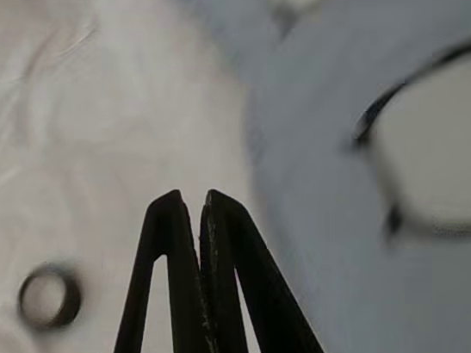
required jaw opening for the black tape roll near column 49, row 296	5.8 cm.
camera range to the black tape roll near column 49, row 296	47.1 cm.
